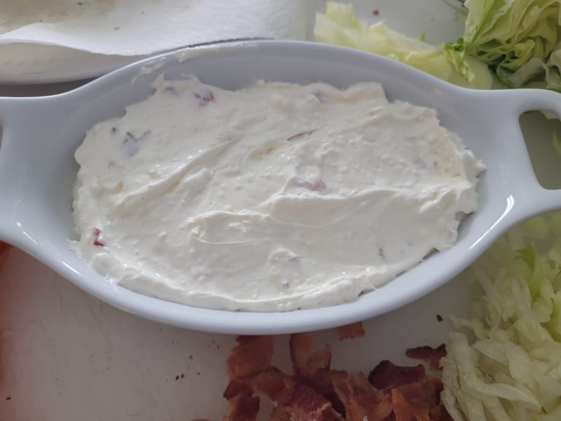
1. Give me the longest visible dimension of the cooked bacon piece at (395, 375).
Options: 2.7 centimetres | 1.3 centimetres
2.7 centimetres
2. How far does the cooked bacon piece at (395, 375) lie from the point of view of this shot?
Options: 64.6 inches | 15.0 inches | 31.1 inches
15.0 inches
